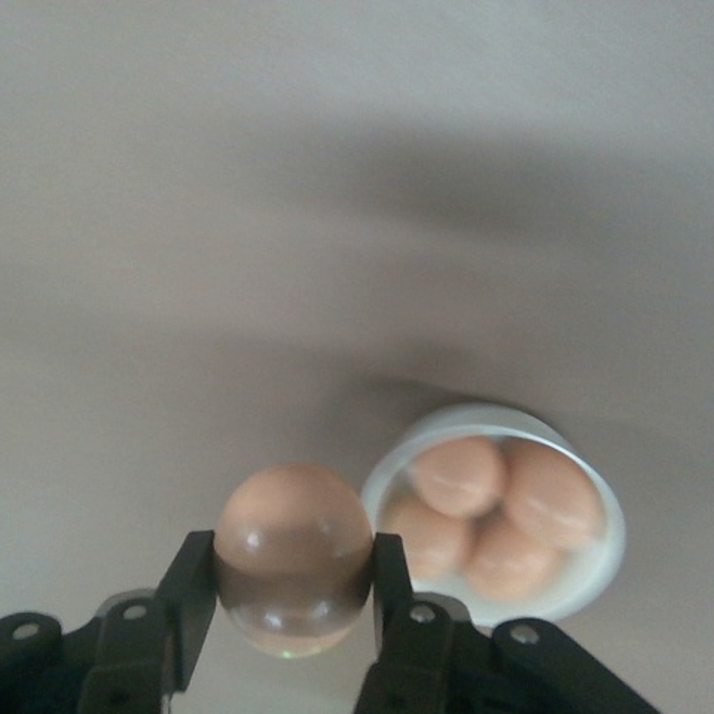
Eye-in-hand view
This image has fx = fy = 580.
i need the depth for the orange-brown egg at pixel (512, 565)
About 283 mm
Find the true width of the orange-brown egg at pixel (512, 565).
About 41 mm
